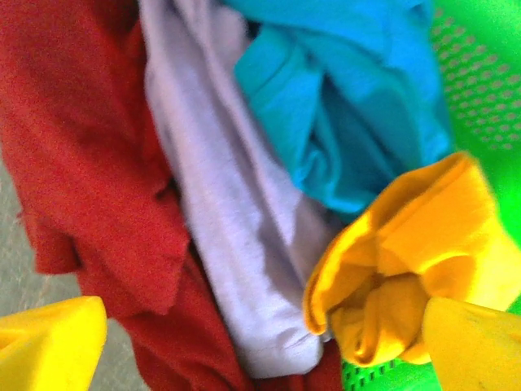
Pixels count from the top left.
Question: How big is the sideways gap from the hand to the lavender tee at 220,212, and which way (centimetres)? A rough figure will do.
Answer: left: 2 cm

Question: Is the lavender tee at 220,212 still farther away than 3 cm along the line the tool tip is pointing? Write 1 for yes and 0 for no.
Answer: 1

